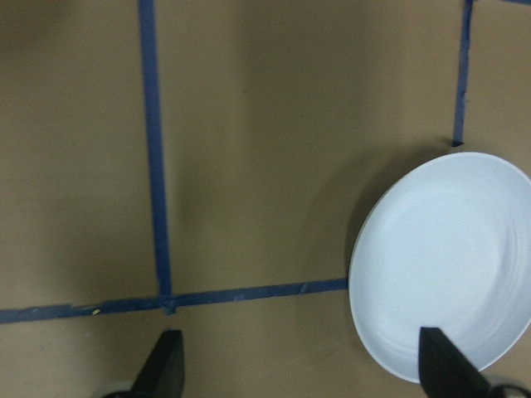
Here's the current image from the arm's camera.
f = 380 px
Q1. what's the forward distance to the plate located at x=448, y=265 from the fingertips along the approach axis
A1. 184 millimetres.

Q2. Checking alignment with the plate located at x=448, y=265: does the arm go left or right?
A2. Right.

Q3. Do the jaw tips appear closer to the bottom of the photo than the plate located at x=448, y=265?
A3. Yes.

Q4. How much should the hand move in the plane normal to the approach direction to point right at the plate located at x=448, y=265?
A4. Right: 148 millimetres, down: 22 millimetres.

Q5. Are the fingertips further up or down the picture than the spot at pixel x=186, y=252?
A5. Down.

